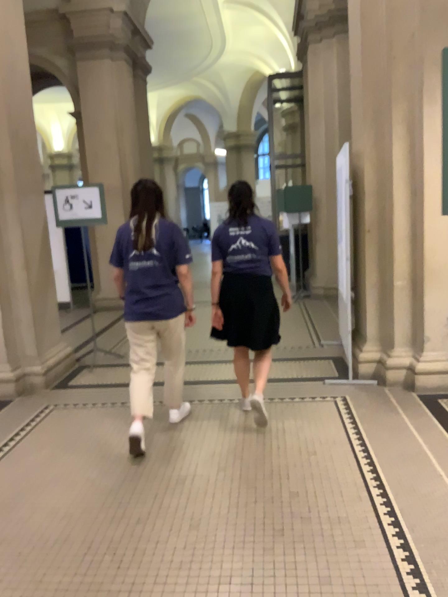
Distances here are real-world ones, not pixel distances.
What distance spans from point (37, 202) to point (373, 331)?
3.20 meters

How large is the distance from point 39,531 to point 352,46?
404 centimetres

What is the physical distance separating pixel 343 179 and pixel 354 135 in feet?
1.62

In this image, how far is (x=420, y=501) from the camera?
8.09 ft

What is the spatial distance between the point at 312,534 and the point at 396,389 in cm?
200

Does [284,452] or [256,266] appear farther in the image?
[256,266]

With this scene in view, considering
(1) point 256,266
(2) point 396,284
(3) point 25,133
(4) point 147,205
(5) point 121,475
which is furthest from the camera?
(3) point 25,133

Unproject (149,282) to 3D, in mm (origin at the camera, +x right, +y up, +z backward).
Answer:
(-459, 61, -3127)

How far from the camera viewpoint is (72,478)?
290 centimetres

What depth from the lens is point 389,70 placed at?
3783mm

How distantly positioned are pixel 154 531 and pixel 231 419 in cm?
133

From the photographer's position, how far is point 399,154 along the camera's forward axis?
3820 millimetres

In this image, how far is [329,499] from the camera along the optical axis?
252 cm

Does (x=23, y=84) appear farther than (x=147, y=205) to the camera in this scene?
Yes

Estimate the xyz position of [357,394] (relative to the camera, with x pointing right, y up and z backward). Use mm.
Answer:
(1061, -810, -3975)

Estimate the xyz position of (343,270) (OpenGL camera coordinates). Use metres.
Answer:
(1.02, 0.18, -4.27)

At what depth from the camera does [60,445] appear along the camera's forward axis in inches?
132

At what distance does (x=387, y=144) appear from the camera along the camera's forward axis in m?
3.89

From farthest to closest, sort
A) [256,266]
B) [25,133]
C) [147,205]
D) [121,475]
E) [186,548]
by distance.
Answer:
[25,133] → [256,266] → [147,205] → [121,475] → [186,548]

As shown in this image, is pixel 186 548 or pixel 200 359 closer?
pixel 186 548

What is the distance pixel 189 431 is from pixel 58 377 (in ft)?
5.81

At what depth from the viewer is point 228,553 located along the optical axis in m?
2.19

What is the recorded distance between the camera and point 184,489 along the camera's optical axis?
2701 mm
